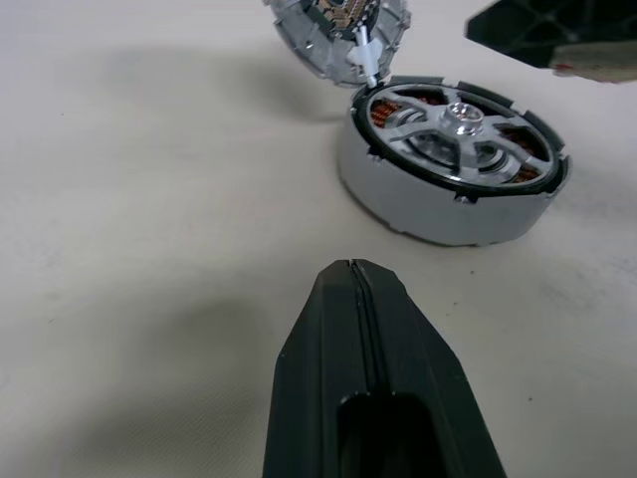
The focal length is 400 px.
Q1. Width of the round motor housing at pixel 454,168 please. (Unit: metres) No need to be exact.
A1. I'd estimate 0.09 m.

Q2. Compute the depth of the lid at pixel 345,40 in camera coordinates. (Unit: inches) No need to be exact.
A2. Somewhere near 7 in.

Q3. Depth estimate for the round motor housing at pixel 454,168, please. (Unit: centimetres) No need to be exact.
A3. It's roughly 15 cm from the lens.

